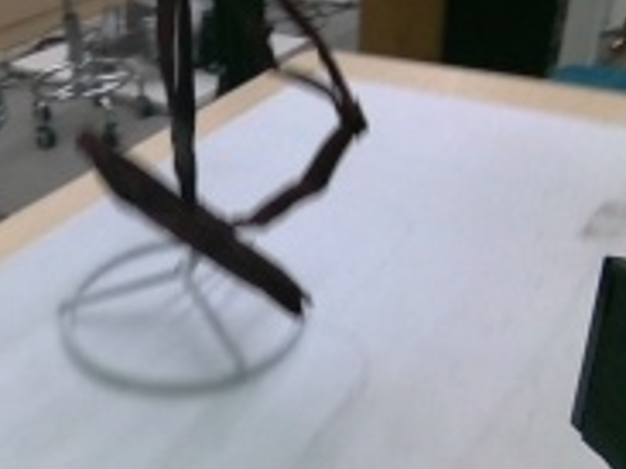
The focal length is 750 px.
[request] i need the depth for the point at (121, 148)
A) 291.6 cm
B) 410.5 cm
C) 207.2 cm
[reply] C
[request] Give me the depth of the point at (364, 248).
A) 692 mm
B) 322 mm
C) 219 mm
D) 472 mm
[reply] D
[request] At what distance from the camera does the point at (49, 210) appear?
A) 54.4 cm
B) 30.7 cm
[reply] A
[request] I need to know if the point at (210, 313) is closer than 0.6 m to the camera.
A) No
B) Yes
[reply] B
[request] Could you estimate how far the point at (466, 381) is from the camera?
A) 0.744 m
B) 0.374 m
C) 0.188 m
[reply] B
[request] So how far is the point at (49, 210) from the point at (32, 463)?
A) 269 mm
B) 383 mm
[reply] A
